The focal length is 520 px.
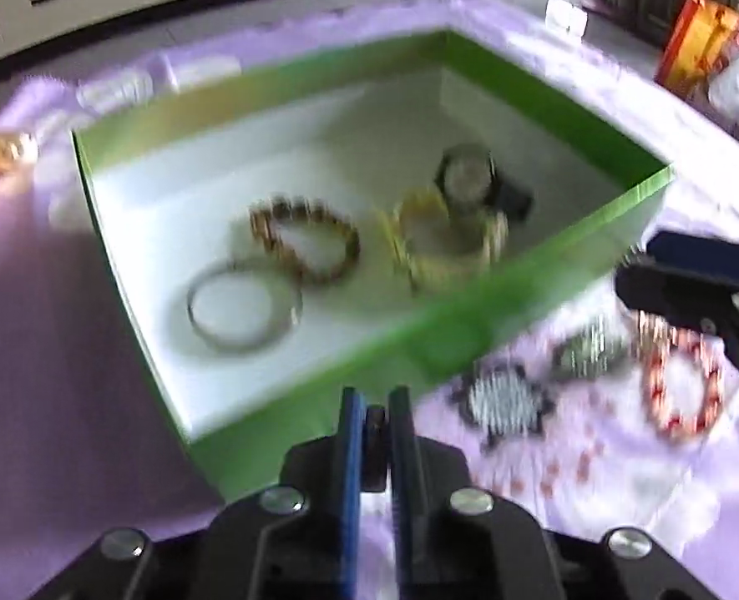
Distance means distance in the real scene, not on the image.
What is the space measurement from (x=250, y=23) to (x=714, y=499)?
1.811 metres

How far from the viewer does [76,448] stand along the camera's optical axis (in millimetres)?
205

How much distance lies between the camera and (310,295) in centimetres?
27.0

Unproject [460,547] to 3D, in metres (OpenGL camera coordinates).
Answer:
(0.015, -0.041, -0.076)

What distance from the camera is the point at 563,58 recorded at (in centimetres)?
49.3

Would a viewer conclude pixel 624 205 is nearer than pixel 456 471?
No

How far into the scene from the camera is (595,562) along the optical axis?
2.76 inches

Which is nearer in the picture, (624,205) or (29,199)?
(624,205)

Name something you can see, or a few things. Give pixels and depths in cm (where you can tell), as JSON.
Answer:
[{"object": "beaded bracelet", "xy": [305, 239]}, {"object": "silver bangle", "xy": [245, 308]}, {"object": "green box", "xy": [546, 276], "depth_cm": 21.7}, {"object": "small dark ring", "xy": [373, 427]}]

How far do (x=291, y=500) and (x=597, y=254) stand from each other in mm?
215

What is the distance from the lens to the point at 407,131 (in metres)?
0.371

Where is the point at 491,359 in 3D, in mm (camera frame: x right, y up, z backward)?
(61, -30, -251)

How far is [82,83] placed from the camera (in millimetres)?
424

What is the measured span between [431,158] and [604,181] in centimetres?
12.3

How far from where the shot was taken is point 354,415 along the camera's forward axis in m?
0.111

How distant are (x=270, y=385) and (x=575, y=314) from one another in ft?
0.552

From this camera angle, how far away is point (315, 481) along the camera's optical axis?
0.091 meters

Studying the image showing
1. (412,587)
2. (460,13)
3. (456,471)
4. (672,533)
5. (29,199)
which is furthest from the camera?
(460,13)
